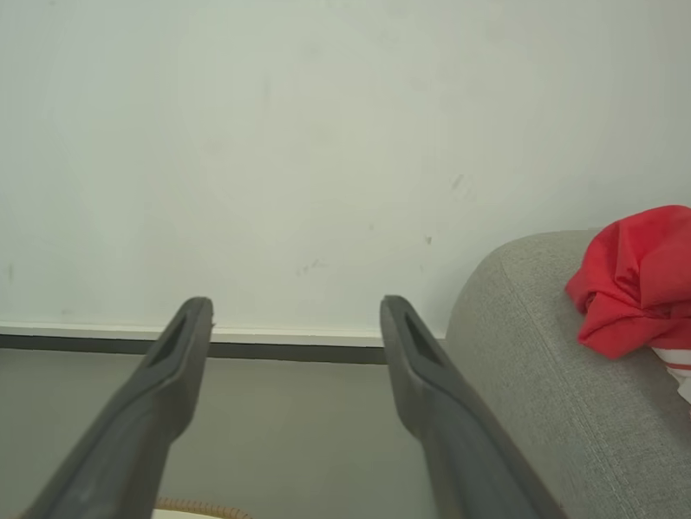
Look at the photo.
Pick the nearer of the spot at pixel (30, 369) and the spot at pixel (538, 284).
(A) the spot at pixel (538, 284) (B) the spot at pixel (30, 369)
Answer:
(A) the spot at pixel (538, 284)
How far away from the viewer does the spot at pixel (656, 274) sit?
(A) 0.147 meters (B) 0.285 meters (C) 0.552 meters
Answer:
(B) 0.285 meters
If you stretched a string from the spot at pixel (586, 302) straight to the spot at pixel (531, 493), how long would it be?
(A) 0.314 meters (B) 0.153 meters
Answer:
(A) 0.314 meters
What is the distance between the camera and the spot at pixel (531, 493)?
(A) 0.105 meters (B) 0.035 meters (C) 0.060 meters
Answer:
(C) 0.060 meters
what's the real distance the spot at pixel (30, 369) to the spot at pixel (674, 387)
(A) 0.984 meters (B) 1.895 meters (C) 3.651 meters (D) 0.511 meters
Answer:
(A) 0.984 meters
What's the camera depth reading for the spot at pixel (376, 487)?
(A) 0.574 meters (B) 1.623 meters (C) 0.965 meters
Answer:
(A) 0.574 meters
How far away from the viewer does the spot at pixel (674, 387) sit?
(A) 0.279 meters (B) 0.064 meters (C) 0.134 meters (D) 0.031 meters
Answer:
(A) 0.279 meters
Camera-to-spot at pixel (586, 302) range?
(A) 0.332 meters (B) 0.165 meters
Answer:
(A) 0.332 meters
